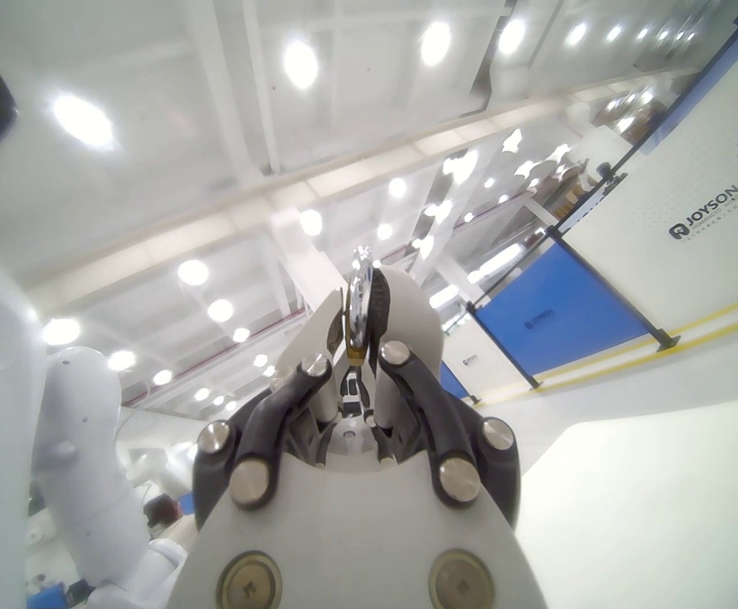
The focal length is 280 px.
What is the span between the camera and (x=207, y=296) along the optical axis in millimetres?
3708

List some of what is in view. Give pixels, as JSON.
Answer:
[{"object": "padlock", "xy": [359, 300]}]

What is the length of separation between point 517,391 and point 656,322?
186.3cm

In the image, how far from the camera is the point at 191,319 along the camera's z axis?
12.701ft

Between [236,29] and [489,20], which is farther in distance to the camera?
[489,20]

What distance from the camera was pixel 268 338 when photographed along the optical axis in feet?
16.866

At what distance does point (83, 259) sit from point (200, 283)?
1.121m

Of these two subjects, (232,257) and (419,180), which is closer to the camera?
(232,257)

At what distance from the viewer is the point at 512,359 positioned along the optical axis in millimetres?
3216

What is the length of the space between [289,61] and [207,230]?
173.0 cm

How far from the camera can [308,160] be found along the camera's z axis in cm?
324.7

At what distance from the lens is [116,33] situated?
5.453 ft

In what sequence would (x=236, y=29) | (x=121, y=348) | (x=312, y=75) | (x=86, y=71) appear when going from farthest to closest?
1. (x=121, y=348)
2. (x=312, y=75)
3. (x=236, y=29)
4. (x=86, y=71)

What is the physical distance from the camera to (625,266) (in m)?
1.868

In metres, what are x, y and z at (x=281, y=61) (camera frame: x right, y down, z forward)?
(-0.709, -2.049, 2.346)

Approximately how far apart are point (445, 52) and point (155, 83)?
298.6 cm

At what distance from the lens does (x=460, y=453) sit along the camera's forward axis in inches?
2.88

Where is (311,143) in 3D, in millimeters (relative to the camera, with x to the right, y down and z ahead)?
(-577, -1706, 3103)
